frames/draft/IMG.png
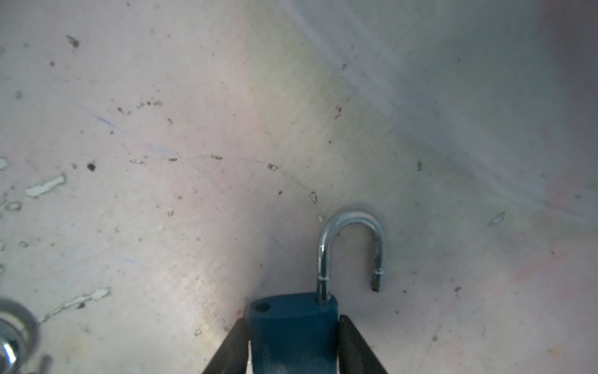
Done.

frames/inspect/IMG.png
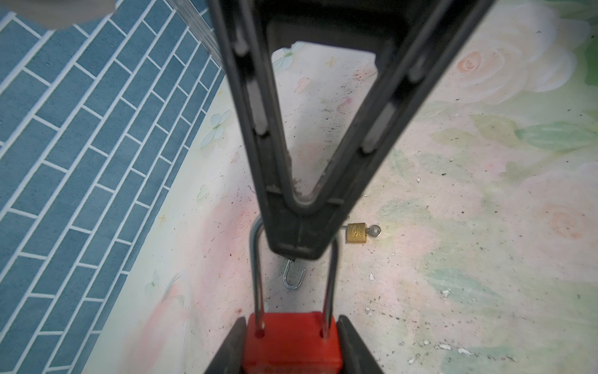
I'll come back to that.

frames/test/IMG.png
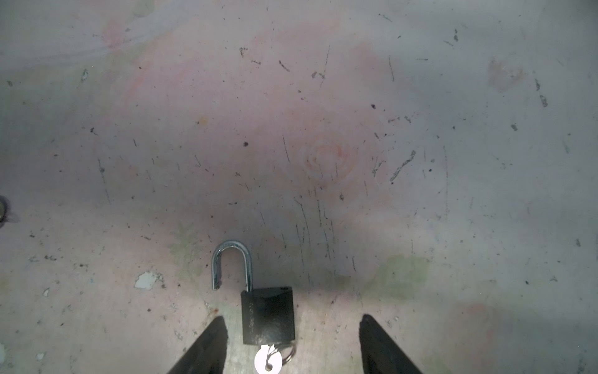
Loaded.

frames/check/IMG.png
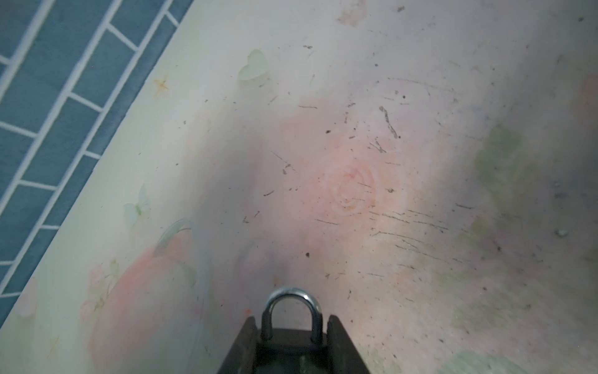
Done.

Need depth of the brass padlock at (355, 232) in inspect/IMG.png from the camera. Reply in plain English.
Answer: Close to 237 mm.
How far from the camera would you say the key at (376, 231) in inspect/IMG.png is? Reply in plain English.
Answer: I'd estimate 234 mm.
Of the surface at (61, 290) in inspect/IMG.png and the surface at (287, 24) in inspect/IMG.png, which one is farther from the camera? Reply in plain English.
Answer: The more distant is the surface at (61, 290) in inspect/IMG.png.
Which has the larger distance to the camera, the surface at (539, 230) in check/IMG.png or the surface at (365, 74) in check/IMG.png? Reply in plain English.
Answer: It would be the surface at (365, 74) in check/IMG.png.
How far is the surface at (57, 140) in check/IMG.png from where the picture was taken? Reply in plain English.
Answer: Roughly 273 mm.
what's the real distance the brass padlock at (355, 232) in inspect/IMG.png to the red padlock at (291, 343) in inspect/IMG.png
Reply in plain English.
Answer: Just about 172 mm.
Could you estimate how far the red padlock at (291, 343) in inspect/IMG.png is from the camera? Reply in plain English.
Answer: Estimated at 83 mm.
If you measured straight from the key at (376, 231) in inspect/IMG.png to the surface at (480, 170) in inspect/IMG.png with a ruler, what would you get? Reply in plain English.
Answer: Straight line: 113 mm.
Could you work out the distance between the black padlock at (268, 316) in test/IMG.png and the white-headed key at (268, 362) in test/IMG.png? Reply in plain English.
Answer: Looks like 31 mm.
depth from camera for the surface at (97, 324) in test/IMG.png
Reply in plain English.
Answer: I'd estimate 133 mm.
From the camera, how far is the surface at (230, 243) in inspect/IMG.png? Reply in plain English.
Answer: It's about 349 mm away.
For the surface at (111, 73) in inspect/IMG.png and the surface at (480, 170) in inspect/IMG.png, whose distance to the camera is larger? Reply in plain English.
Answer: My answer is the surface at (111, 73) in inspect/IMG.png.
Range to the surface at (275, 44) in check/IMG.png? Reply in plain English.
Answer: 211 mm from the camera.
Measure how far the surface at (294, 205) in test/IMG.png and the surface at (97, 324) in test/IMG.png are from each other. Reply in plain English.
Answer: About 144 mm.
